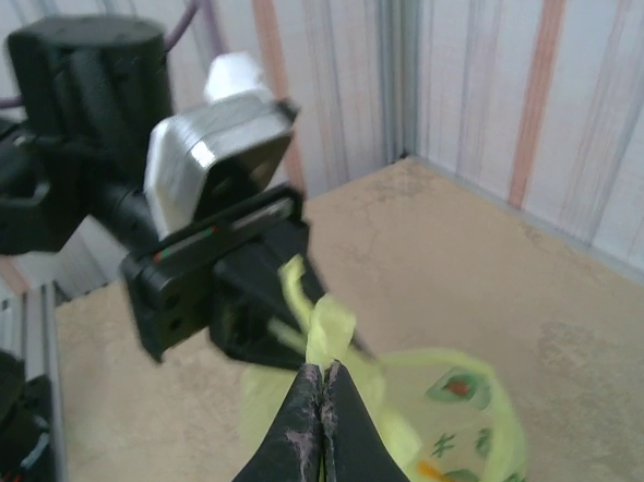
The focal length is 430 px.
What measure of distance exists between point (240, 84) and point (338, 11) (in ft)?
2.188

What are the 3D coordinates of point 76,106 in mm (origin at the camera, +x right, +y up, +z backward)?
(-120, 66, -208)

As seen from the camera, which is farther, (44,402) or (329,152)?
(329,152)

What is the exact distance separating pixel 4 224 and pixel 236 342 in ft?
0.489

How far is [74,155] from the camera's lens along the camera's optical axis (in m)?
0.227

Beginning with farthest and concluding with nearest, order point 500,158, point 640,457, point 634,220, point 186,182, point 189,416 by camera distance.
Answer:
point 500,158 > point 634,220 > point 189,416 > point 640,457 > point 186,182

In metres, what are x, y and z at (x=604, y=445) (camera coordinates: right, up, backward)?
(0.271, -0.197, -0.411)

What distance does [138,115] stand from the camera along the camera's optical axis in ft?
0.696

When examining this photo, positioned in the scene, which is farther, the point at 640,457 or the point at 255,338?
the point at 640,457

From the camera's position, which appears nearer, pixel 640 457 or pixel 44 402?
pixel 640 457

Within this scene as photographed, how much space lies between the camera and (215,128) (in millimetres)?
145

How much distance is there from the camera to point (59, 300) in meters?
0.711

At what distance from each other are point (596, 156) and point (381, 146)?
1.441ft

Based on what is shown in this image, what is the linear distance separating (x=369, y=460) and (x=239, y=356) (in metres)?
0.159

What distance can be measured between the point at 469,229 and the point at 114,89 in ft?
1.962

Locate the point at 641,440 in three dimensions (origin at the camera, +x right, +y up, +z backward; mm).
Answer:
(306, -191, -410)

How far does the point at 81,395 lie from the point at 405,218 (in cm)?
54.1

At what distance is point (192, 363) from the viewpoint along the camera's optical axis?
0.552 m

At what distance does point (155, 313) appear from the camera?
179mm

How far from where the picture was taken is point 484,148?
30.10 inches

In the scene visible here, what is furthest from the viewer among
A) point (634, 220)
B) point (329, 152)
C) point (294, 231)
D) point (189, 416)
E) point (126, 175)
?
point (329, 152)

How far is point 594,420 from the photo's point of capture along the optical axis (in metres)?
0.431

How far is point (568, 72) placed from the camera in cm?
57.9
